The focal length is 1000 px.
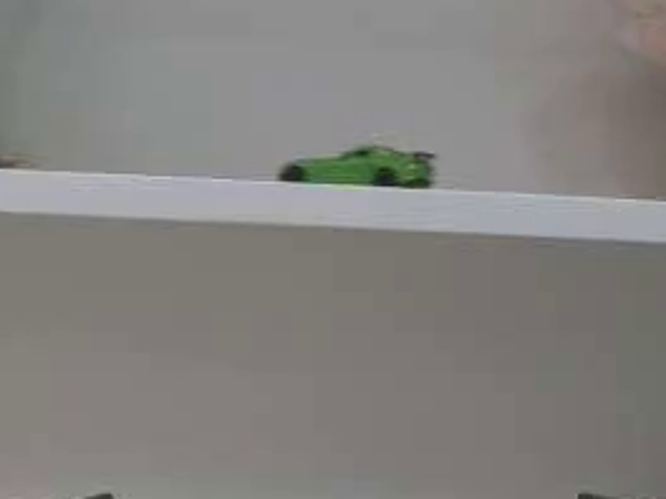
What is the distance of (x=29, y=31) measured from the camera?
25.29 inches

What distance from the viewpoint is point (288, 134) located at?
0.660 metres

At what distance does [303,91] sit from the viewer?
25.99 inches

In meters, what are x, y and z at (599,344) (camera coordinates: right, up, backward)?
(0.181, -0.065, -0.686)

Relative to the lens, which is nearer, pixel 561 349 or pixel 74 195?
pixel 74 195

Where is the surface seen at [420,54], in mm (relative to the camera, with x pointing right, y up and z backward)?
(57, 129, -666)

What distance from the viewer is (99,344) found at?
654mm

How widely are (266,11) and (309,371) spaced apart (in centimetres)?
24.0

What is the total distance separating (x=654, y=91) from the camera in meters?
0.681

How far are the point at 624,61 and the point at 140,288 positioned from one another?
14.09 inches

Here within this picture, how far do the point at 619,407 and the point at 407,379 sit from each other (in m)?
0.149

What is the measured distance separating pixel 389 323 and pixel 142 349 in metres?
0.166

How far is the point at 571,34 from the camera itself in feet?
2.215

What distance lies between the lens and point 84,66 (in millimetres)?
646

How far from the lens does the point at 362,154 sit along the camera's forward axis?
20.37 inches

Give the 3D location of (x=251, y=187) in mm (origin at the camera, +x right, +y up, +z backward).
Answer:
(-35, 26, -420)

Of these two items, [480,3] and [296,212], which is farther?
[480,3]

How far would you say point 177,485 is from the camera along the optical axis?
66.2 centimetres

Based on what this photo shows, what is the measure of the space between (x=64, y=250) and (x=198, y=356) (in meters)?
0.113

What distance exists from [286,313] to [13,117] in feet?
0.721

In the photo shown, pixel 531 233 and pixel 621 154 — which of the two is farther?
pixel 621 154
